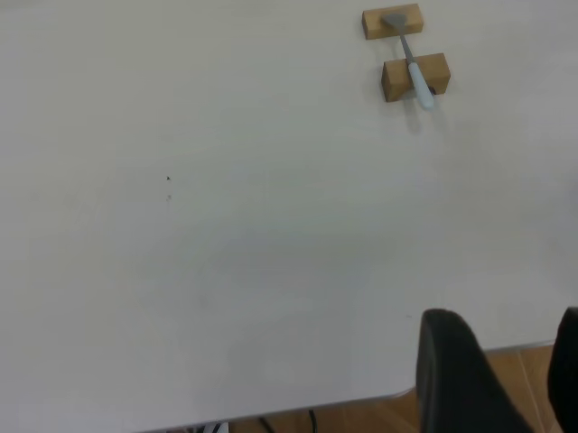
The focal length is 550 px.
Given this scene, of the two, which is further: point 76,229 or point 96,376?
point 76,229

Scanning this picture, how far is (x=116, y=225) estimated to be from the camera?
0.541 m

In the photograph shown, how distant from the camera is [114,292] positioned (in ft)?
1.670

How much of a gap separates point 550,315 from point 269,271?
0.801ft

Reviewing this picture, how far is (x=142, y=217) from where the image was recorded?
0.543 metres

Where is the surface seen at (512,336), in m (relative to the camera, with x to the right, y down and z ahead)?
(0.181, 0.095, 0.466)

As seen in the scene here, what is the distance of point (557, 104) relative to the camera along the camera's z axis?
571mm

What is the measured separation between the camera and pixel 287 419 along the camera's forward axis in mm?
1443

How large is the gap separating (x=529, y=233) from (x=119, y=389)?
0.386 metres

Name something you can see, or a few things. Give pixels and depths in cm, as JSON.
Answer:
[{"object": "spoon", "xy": [414, 77], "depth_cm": 55.6}]

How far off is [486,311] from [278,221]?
203mm

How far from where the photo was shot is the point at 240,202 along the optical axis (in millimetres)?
543

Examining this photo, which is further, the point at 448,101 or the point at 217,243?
the point at 448,101

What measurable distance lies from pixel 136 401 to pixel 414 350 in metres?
0.236

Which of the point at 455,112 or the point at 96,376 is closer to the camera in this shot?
the point at 96,376

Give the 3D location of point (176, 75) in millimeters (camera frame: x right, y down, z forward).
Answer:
(-132, -166, 621)

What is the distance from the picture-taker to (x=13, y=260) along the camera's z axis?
0.530 metres

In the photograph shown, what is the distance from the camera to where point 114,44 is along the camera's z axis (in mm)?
647
